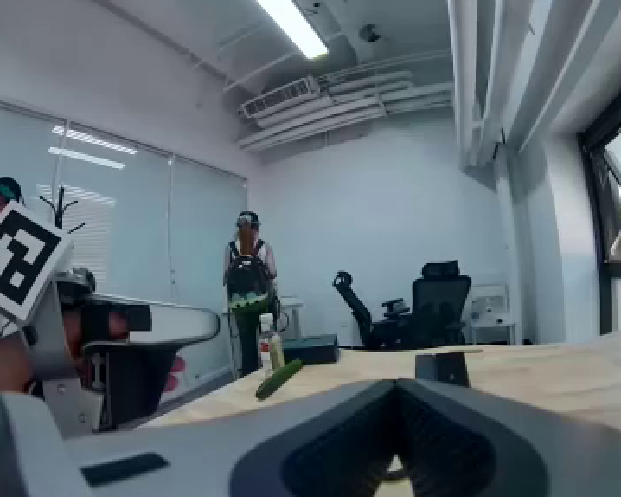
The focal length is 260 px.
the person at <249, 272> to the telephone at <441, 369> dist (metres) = 1.7
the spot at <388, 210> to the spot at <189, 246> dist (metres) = 2.1
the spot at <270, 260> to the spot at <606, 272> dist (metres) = 2.4
